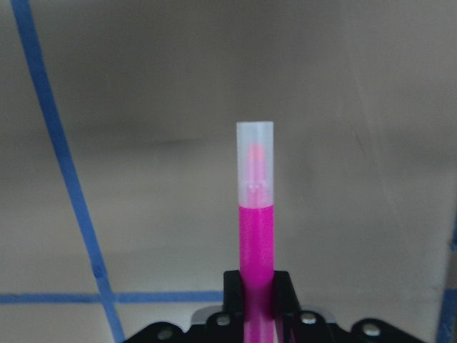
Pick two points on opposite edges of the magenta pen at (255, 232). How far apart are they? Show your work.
Physical span: about 1.4 cm
Opposite edges: (239, 232), (273, 232)
Apparent span = 273 - 239 = 34 px
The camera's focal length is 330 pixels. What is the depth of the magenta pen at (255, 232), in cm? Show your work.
Distance = focal length * physical span / apparent span = 330 * 1.4 / 34 = 13.6 cm
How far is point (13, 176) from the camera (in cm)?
22.0
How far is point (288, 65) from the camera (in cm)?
17.4
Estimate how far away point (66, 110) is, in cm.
19.9
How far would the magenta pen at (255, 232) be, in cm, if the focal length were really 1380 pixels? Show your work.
Distance = focal length * physical span / apparent span = 1380 * 1.4 / 34 = 56.8 cm
